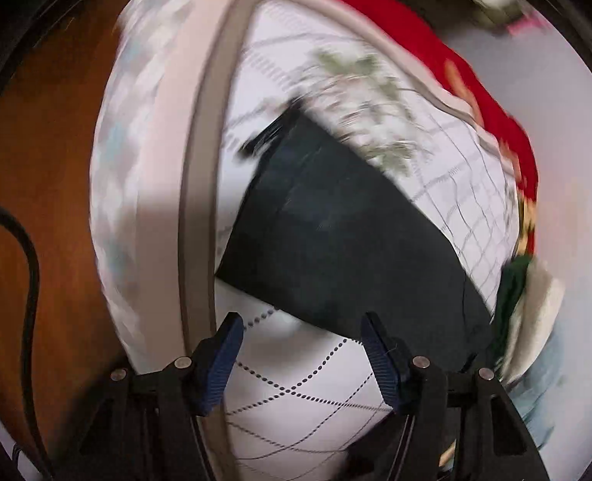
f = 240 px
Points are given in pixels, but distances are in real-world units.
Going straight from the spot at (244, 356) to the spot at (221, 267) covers 6.1 cm.
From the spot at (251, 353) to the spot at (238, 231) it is 8.0 cm.
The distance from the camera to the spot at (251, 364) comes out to 14.2 cm.
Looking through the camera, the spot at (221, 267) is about 13.3 cm away.
